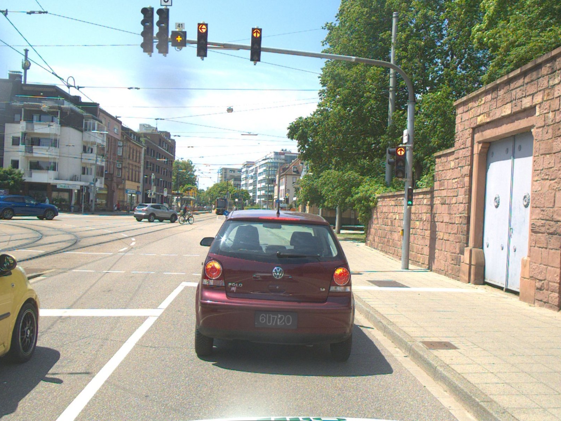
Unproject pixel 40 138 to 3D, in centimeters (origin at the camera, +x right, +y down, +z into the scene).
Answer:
(-2975, -857, 6972)

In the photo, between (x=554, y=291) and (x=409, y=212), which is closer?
(x=554, y=291)

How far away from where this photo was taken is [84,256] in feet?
52.1

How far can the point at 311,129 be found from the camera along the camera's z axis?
87.5 feet

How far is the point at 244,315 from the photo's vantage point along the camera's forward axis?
527 cm

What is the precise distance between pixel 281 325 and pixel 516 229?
7123mm

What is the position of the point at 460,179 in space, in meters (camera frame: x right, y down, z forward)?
(4.11, -0.67, 12.97)

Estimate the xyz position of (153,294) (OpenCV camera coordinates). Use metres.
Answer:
(-2.11, 1.34, 9.40)

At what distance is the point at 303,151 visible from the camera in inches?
1174

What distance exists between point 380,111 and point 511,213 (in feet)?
51.7

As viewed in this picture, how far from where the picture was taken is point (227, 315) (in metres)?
5.31

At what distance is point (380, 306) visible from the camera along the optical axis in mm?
8708

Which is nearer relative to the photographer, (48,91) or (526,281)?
(526,281)

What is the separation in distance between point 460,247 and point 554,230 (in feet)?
13.3

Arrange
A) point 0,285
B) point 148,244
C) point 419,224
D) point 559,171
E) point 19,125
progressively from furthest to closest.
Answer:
point 19,125 > point 148,244 > point 419,224 > point 559,171 > point 0,285

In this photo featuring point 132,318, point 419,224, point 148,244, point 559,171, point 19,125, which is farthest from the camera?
point 19,125

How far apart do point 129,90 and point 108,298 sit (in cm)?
1360

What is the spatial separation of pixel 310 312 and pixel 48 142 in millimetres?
71793

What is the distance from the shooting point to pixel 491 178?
39.4 ft

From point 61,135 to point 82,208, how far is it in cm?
915

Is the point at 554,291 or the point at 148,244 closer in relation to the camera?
the point at 554,291

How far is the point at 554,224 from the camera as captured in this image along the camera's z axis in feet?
29.2

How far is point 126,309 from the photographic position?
803 centimetres
